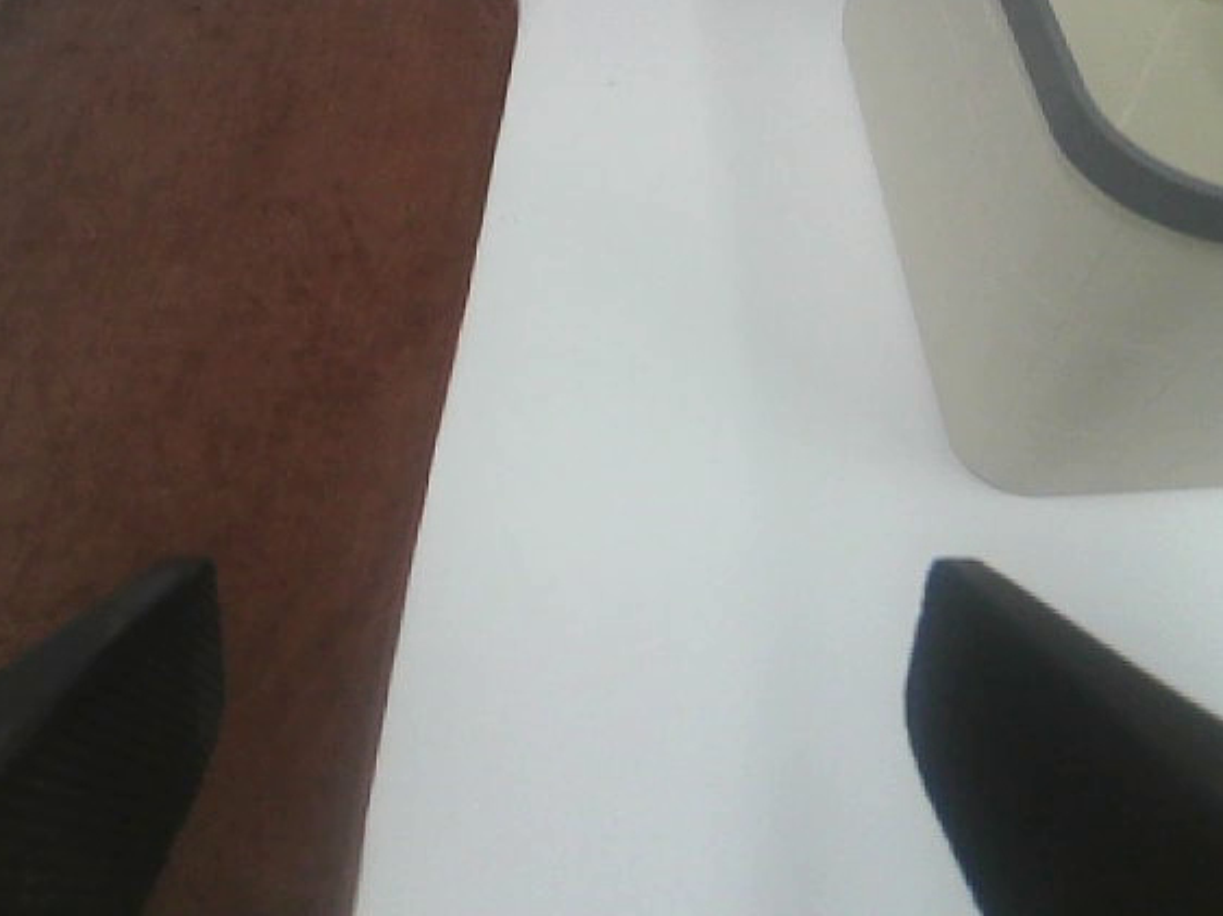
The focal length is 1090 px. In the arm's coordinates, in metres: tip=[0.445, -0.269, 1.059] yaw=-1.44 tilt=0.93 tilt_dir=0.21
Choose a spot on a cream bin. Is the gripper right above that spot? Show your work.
Cream bin: pixel (1045, 242)
Spot straight below the gripper: (643, 912)
Gap right in the image ≈ 0.139 m
Gap up in the image ≈ 0.176 m
Image right, in the arm's axes = (cos(yaw), sin(yaw)) = (cos(-1.44), sin(-1.44)) = (0.130, -0.991)
Image up, in the arm's axes = (-sin(yaw), cos(yaw)) = (0.991, 0.130)
Move = gap right × image right + gap up × image up = 0.139 × (0.130, -0.991) + 0.176 × (0.991, 0.130) = (0.192, -0.115) m
Goal = tip + move = (0.445, -0.269) + (0.192, -0.115) = (0.637, -0.384) m
Distance to move = √(0.192² + (-0.115)²) = 0.224 m
Lined up (within 0.02 m)? 0.224 ≥ 0.02, so no
